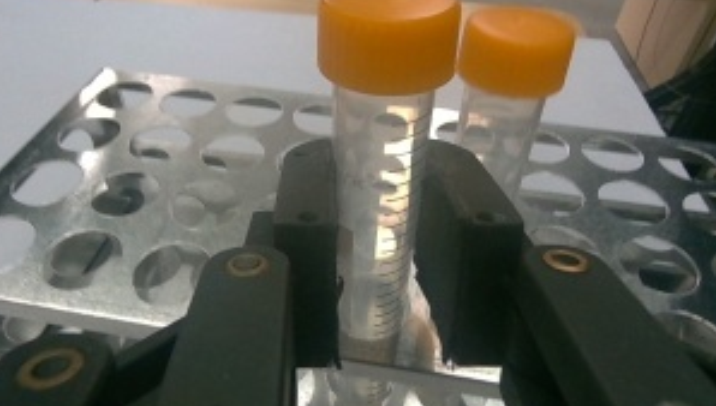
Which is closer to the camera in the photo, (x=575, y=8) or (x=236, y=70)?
(x=236, y=70)

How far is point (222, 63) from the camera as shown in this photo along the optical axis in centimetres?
33.9

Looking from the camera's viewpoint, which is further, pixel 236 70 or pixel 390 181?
pixel 236 70

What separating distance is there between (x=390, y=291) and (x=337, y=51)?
0.047 m

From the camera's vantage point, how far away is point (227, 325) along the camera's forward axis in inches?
2.36

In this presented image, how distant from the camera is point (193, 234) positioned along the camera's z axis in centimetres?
13.1

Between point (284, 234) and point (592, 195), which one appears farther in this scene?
point (592, 195)

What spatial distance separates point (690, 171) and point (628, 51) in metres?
1.999

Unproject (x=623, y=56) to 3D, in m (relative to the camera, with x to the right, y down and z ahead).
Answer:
(0.941, -0.522, 1.870)

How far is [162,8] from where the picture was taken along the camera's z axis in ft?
1.300

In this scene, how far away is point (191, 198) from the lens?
5.56 inches

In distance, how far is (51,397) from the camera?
52 mm

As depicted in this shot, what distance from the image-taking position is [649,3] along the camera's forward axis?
1.657 meters

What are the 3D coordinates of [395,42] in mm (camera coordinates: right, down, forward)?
(5, -20, 65)

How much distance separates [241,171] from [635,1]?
2122 mm

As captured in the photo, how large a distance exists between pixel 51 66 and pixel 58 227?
0.818 feet

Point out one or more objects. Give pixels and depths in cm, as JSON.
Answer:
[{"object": "perforated metal tube rack", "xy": [73, 200], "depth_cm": 13.7}]

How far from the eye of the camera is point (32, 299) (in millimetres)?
115
